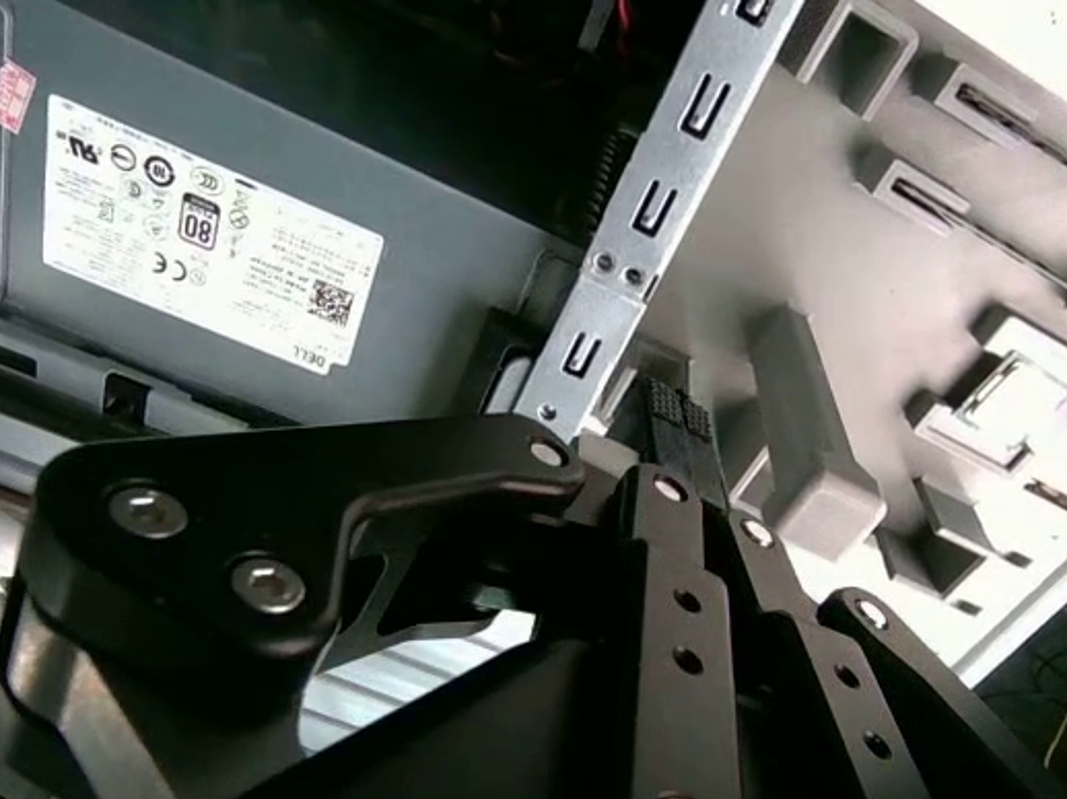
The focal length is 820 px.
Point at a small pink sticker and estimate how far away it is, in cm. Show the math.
Position in the image: (17, 83)
Opposite edges: (2, 127), (20, 68)
Apparent size = sqrt((20 - 2)^2 + (127 - 68)^2) = 62 px
Physical size ≈ 1.4 cm
Depth = focal length * physical size / apparent size = 820 * 1.4 / 62 = 18.5 cm
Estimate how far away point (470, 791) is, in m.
0.068
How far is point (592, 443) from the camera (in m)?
0.140
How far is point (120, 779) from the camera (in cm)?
6.8
